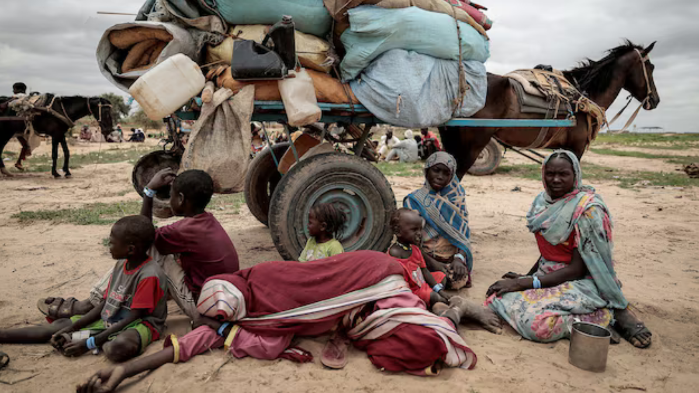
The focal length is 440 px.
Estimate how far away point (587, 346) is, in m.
2.54
